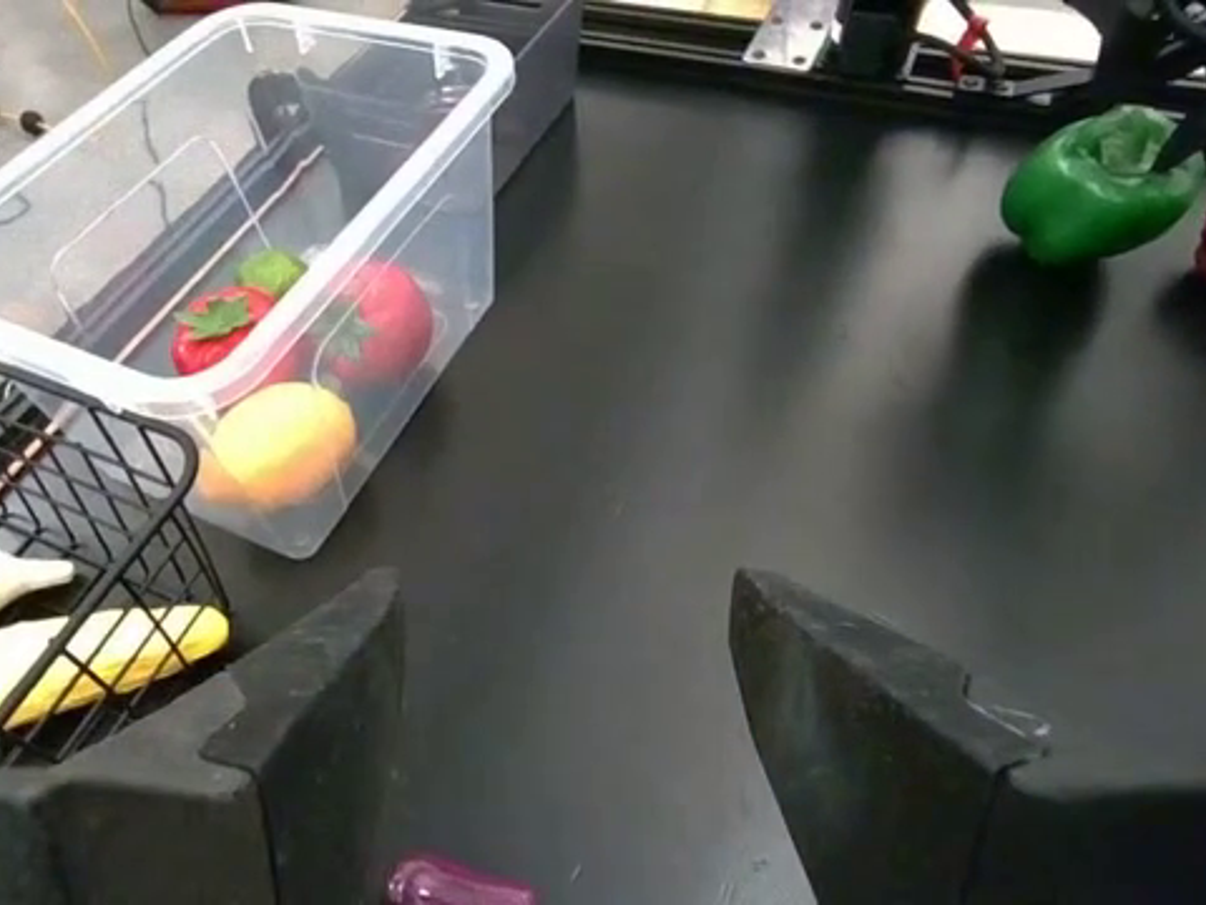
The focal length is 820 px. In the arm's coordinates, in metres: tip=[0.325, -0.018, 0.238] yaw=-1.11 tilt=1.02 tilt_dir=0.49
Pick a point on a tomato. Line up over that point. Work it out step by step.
Tomato: pixel (378, 312)
Going straight down, the gripper lands: below the image
Error right in the image ≈ -0.073 m
Error up in the image ≈ 0.227 m
Image right, in the arm's axes = (cos(yaw), sin(yaw)) = (cos(-1.11), sin(-1.11)) = (0.445, -0.896)
Image up, in the arm's axes = (-sin(yaw), cos(yaw)) = (0.896, 0.445)
Move = error right · image right + error up · image up = -0.073 · (0.445, -0.896) + 0.227 · (0.896, 0.445) = (0.171, 0.166) m
Goal = tip + move = (0.325, -0.018) + (0.171, 0.166) = (0.496, 0.148) m
Length of the move = √(0.171² + 0.166²) = 0.238 m
Lined up to begin with (within 0.02 m)? 0.238 ≥ 0.02, so no
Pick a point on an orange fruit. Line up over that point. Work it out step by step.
Orange fruit: pixel (277, 448)
Going straight down, the gripper lands: below the image
Error right in the image ≈ -0.111 m
Error up in the image ≈ 0.160 m
Image right, in the arm's axes = (cos(yaw), sin(yaw)) = (cos(-1.11), sin(-1.11)) = (0.445, -0.896)
Image up, in the arm's axes = (-sin(yaw), cos(yaw)) = (0.896, 0.445)
Move = error right · image right + error up · image up = -0.111 · (0.445, -0.896) + 0.160 · (0.896, 0.445) = (0.094, 0.171) m
Goal = tip + move = (0.325, -0.018) + (0.094, 0.171) = (0.419, 0.153) m
Length of the move = √(0.094² + 0.171²) = 0.195 m
Lined up to begin with (within 0.02 m)? 0.195 ≥ 0.02, so no
